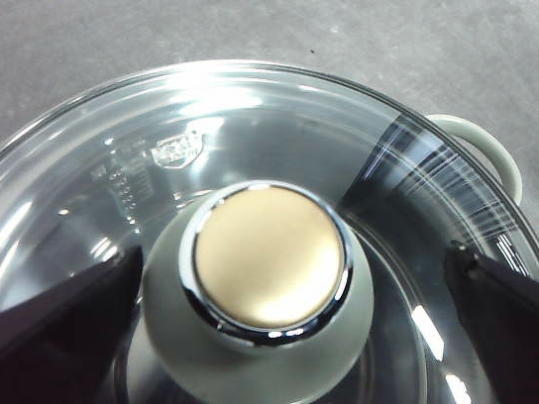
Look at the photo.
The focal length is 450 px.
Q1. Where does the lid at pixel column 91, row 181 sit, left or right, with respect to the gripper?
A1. Easy: left.

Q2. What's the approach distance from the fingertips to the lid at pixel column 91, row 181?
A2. Estimated 0.07 m.

